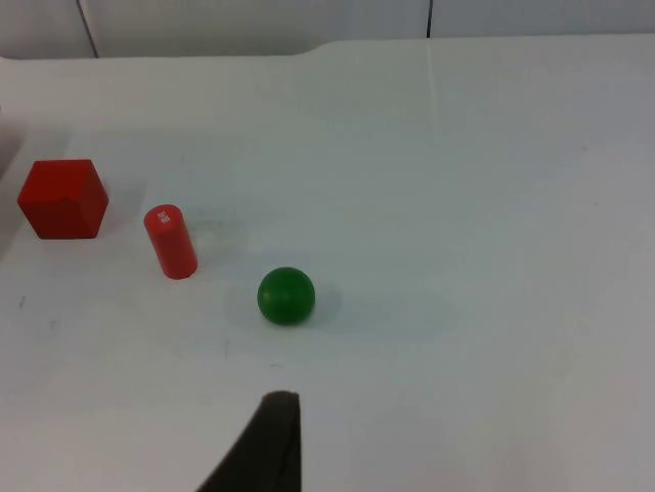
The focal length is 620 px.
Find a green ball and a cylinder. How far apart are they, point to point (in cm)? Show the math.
Green ball: at (286, 294), depth ≈ 45.6 cm
Cylinder: at (171, 241), depth ≈ 47.6 cm
Gap across the image ≈ 9.7 cm
Depth gap = 47.6 − 45.6 = 2.0 cm
Straight-line distance = √(gap across the image² + depth gap²) = √(9.7² + 2.0²) = 9.9 cm
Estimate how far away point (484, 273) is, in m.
0.503
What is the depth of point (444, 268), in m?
0.509
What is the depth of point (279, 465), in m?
0.087
